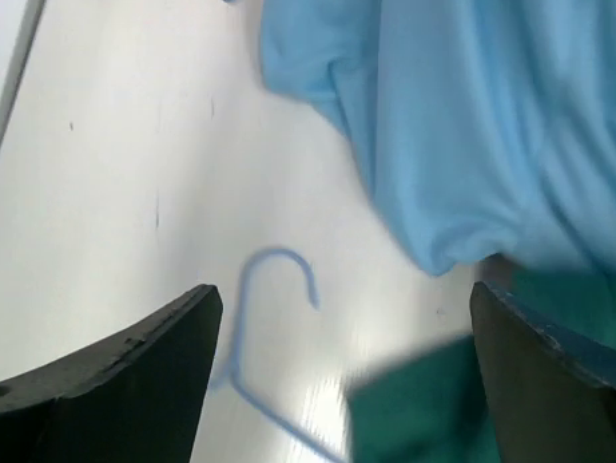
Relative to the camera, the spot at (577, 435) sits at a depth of 78 mm.
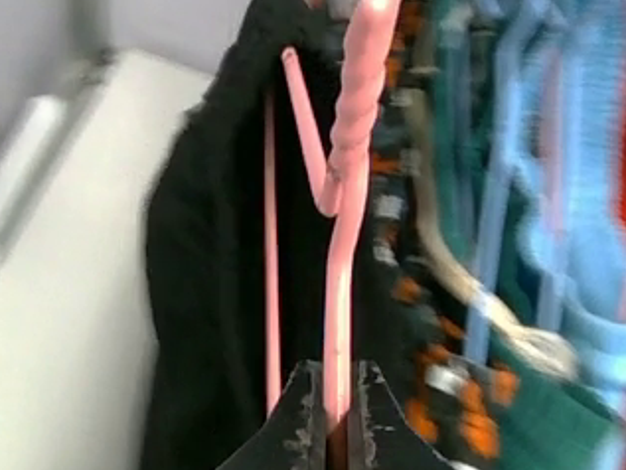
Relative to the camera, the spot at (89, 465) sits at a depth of 574 mm.
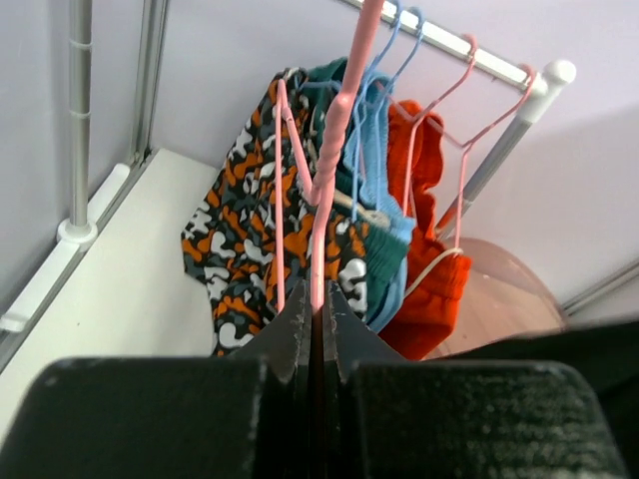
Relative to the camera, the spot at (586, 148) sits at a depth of 752 mm.
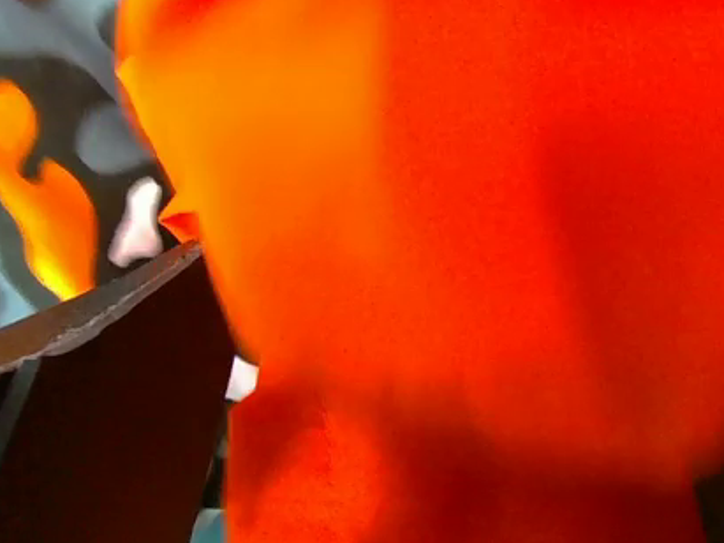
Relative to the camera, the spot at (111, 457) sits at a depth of 97 mm.
